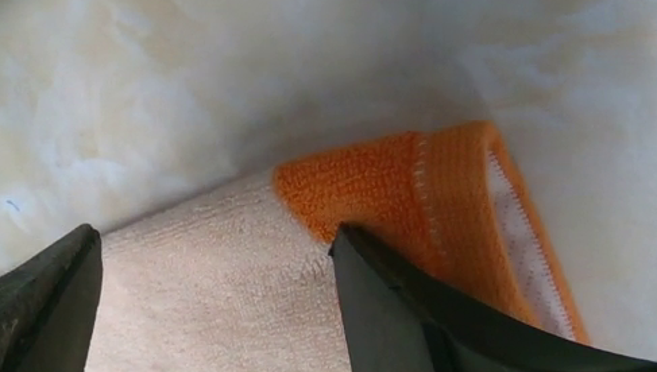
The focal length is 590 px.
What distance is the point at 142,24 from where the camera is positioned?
0.162m

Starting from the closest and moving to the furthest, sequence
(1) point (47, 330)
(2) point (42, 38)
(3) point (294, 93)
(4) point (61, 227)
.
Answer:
1. (1) point (47, 330)
2. (3) point (294, 93)
3. (2) point (42, 38)
4. (4) point (61, 227)

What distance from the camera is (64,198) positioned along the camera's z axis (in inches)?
7.77

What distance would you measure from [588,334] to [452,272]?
3.7 cm

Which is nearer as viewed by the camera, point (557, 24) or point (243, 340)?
point (557, 24)

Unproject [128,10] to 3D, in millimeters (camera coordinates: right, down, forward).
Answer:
(-59, -52, 162)

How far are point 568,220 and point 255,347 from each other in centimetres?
9.6

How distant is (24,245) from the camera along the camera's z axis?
8.43 inches

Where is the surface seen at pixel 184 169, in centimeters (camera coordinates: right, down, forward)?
(-4.4, -0.5, 17.2)

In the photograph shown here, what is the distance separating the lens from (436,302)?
9.7 centimetres

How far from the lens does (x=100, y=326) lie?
206 mm

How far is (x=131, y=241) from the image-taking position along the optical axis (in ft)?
0.615

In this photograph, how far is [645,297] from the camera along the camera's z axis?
0.136m

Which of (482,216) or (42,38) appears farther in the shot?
(42,38)

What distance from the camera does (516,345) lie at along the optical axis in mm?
80

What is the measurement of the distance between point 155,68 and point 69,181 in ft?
0.194

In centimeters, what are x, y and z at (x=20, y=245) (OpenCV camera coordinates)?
(-12.1, 2.4, 21.5)

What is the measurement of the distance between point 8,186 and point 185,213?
0.085 metres

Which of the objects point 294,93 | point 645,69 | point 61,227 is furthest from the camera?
point 61,227

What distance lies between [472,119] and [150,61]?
0.092 m

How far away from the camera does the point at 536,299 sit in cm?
13.5

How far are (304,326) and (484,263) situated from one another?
6.2 cm

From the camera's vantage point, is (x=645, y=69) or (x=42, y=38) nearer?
(x=645, y=69)
